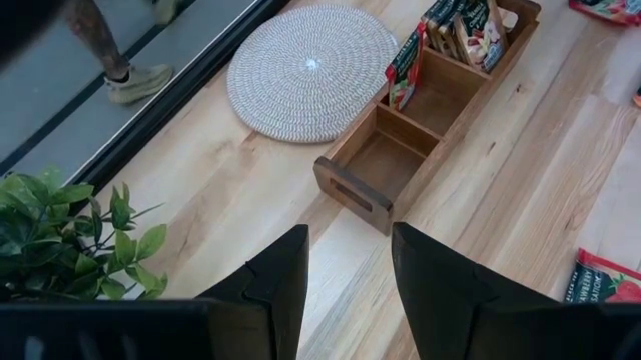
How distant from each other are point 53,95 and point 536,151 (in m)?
2.111

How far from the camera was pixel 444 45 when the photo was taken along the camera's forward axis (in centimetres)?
30.0

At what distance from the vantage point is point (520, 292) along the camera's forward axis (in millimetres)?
61

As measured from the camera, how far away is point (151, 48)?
1590 millimetres

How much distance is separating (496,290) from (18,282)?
265 mm

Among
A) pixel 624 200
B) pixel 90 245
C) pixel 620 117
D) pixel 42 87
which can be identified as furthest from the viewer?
pixel 42 87

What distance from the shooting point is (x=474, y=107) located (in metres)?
0.273

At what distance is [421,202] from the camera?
0.971ft

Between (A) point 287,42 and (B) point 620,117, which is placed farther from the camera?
(A) point 287,42

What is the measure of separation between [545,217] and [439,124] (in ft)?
0.402

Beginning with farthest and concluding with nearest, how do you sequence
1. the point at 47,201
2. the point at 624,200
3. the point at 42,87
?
1. the point at 42,87
2. the point at 624,200
3. the point at 47,201

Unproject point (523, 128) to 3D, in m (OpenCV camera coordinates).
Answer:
(0.194, -0.053, 0.311)

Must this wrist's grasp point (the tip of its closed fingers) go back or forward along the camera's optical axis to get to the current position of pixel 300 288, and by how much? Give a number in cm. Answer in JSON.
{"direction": "back", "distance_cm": 2.1}

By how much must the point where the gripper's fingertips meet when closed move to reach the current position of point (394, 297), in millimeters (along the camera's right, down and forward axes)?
(49, 75, 157)

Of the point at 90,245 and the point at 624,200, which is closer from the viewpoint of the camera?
the point at 90,245

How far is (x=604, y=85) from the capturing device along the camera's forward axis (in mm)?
317

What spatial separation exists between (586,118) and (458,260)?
32.8 centimetres

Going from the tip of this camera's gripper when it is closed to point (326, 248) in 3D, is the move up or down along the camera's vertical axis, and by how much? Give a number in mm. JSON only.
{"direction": "down", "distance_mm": 39}

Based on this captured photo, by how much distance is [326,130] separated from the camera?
13.00 inches

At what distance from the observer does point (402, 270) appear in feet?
0.307

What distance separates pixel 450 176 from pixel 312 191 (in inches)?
5.09

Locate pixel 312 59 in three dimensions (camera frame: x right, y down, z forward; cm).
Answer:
(-1.1, -14.1, 37.1)

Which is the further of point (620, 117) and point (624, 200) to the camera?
point (620, 117)

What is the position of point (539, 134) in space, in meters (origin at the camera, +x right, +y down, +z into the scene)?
(0.207, -0.046, 0.306)

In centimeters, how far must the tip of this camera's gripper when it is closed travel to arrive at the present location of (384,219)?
14.7

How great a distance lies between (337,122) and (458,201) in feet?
0.456

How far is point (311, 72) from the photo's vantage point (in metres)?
0.363
